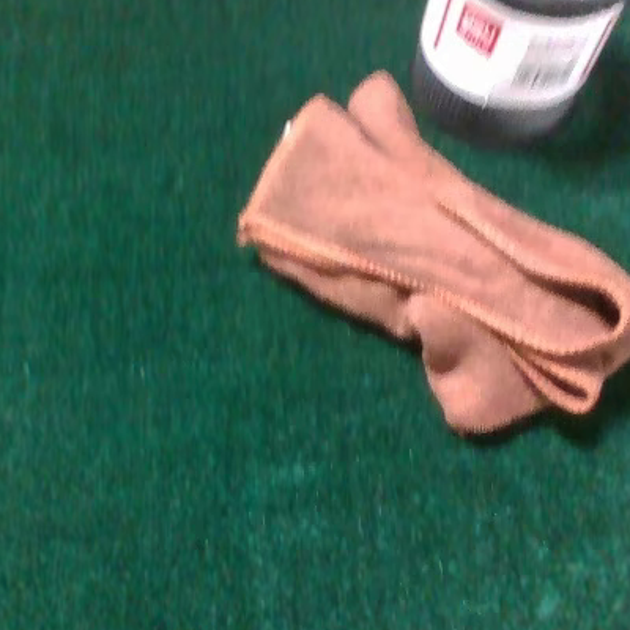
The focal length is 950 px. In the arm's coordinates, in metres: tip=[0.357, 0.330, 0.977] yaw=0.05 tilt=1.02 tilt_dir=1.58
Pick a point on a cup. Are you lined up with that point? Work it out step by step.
Cup: pixel (529, 32)
Going straight down, the gripper lands: below the picture
Gap right in the picture ≈ 0.116 m
Gap up in the picture ≈ 0.267 m
Picture right, in the arm's axes = (cos(yaw), sin(yaw)) = (cos(0.05), sin(0.05)) = (0.999, 0.050)
Picture up, in the arm's axes = (-sin(yaw), cos(yaw)) = (-0.050, 0.999)
Move = gap right * picture right + gap up * picture up = 0.116 * (0.999, 0.050) + 0.267 * (-0.050, 0.999) = (0.103, 0.273) m
Target = tip + move = (0.357, 0.330) + (0.103, 0.273) = (0.460, 0.603) m
Distance to move = sqrt(0.103^2 + 0.273^2) = 0.292 m
Lined up (within 0.02 m)? 0.292 >= 0.02, so no
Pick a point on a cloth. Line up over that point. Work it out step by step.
Cloth: pixel (451, 282)
Going straight down, the gripper lands: below the picture
Gap right in the picture ≈ 0.085 m
Gap up in the picture ≈ 0.176 m
Picture right, in the arm's axes = (cos(yaw), sin(yaw)) = (cos(0.05), sin(0.05)) = (0.999, 0.050)
Picture up, in the arm's axes = (-sin(yaw), cos(yaw)) = (-0.050, 0.999)
Move = gap right * picture right + gap up * picture up = 0.085 * (0.999, 0.050) + 0.176 * (-0.050, 0.999) = (0.076, 0.180) m
Target = tip + move = (0.357, 0.330) + (0.076, 0.180) = (0.433, 0.510) m
Distance to move = sqrt(0.076^2 + 0.180^2) = 0.195 m
Already lined up (within 0.02 m)? 0.195 >= 0.02, so no
